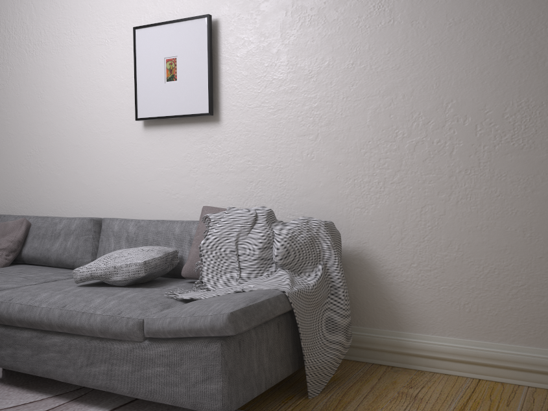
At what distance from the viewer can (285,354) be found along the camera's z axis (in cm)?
247

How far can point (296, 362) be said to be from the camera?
2554 millimetres

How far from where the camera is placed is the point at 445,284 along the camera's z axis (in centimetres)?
279

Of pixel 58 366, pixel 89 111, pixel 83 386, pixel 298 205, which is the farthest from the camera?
pixel 89 111

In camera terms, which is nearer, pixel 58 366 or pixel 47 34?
pixel 58 366

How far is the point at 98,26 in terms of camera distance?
12.6ft

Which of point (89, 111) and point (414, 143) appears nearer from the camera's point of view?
point (414, 143)

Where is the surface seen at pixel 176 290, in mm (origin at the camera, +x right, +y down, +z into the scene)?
(-452, 397, 2673)

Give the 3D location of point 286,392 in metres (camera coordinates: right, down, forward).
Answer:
(0.06, 0.85, 2.59)

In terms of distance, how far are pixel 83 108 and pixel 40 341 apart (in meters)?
1.91

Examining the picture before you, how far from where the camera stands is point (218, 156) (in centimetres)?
342

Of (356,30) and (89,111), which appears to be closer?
(356,30)

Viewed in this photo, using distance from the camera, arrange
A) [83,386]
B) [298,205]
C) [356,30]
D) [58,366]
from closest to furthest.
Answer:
[58,366] → [83,386] → [356,30] → [298,205]

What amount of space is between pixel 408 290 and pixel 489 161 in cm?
75

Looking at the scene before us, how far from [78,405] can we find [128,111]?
6.41 ft

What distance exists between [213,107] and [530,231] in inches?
72.6

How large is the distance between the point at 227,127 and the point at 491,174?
4.95 feet

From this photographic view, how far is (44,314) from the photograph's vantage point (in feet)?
8.19

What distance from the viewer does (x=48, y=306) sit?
251 cm

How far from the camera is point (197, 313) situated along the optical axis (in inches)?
84.3

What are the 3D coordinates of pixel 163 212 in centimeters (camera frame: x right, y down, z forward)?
(-70, 4, 364)

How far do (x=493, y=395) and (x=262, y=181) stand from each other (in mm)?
1624

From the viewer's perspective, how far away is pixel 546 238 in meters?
2.56
